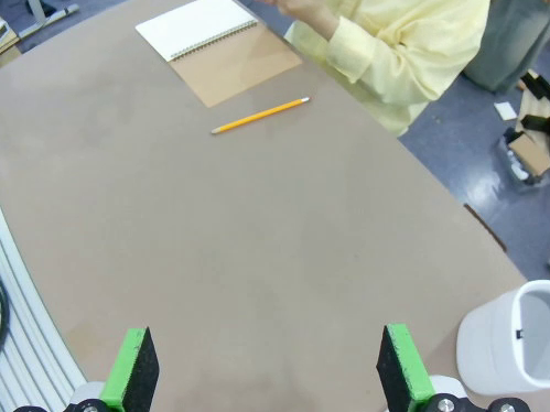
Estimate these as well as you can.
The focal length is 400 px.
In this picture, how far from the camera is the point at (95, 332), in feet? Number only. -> 1.5
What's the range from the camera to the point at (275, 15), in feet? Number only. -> 6.8
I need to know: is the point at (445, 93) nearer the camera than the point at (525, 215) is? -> Nope.
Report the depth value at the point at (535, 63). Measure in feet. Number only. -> 7.6
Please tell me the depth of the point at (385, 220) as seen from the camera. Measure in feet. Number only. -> 1.9
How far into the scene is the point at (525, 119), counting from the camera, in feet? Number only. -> 6.4
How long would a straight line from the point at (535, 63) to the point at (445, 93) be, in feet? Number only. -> 3.5
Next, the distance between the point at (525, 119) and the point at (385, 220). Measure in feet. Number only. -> 6.4
